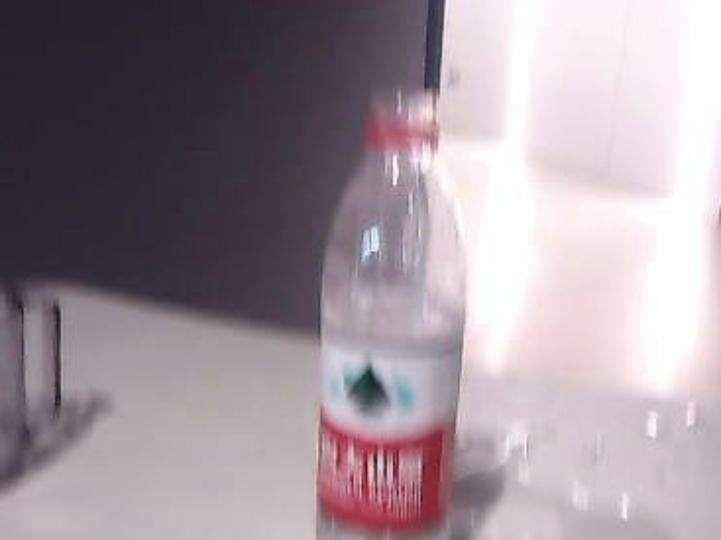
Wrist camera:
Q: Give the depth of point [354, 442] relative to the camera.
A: ~38.3cm
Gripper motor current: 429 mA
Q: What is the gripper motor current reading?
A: The gripper motor current is 429 mA.
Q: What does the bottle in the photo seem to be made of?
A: It seems to be made of clear plastic.
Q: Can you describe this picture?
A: A blurry view shows a clear bottle with a red and white label in front of a pale surface, with part of a see-through mug at the left, a dark area behind and bright glare at the right.
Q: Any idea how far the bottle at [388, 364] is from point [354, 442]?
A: ~4.1cm
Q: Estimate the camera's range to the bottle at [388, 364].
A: ~36.9cm
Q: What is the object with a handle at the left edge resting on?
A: It is resting on a pale, light-coloured surface that looks like a tabletop.
